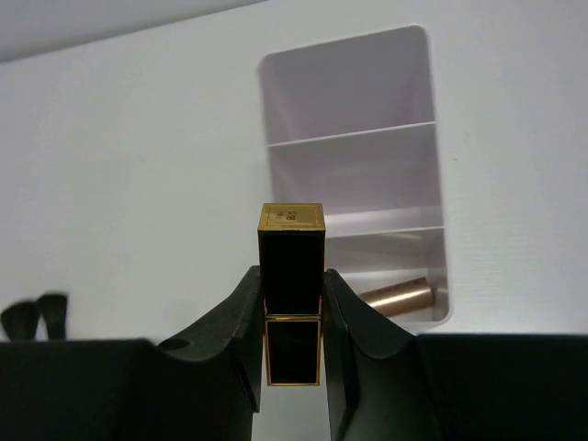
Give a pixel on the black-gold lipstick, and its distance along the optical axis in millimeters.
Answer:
(292, 266), 124 millimeters

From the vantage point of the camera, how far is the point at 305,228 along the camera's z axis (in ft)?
0.40

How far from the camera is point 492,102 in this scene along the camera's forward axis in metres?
0.31

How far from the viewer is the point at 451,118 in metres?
0.31

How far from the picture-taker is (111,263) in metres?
0.34

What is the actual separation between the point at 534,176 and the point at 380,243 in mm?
154

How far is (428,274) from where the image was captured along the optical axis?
0.25 metres

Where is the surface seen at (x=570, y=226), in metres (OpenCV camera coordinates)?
(0.194, 0.001, 0.258)

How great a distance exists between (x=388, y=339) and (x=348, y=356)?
10 mm

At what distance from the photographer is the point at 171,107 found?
39.4 centimetres

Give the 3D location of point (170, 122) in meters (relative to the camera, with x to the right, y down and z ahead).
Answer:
(-0.140, -0.110, 0.386)

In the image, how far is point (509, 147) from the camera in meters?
0.29

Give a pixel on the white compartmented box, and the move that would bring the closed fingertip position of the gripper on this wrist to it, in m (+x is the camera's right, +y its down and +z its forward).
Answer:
[422, 84], offset (0.073, -0.103, 0.059)

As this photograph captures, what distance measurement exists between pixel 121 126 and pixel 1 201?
6.44 inches

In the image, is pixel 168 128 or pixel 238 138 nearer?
pixel 238 138

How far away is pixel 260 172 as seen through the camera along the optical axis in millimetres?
336

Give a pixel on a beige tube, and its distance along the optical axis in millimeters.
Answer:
(397, 298), 235 millimeters

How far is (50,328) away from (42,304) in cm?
2.5

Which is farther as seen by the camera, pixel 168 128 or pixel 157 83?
pixel 157 83

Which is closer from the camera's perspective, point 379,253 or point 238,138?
point 379,253
